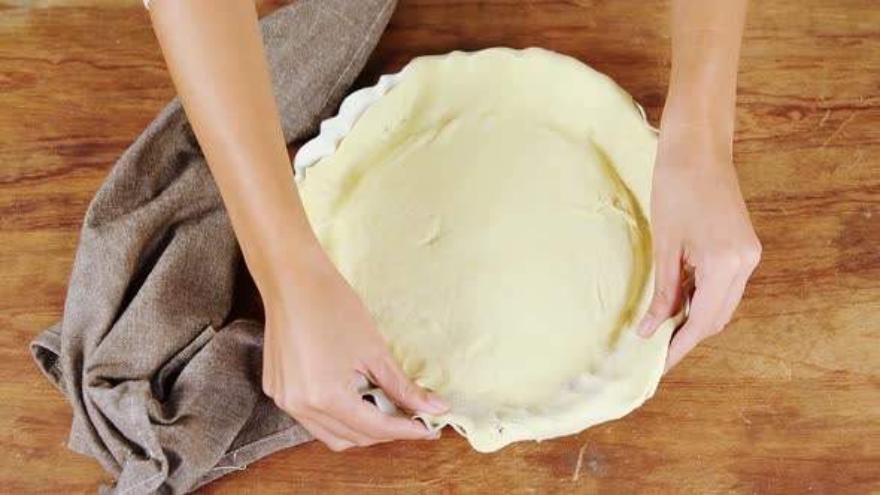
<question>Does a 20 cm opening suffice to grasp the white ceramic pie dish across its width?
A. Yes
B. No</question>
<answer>B.</answer>
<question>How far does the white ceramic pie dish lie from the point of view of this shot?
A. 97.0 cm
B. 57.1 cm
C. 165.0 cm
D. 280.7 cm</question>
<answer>A.</answer>
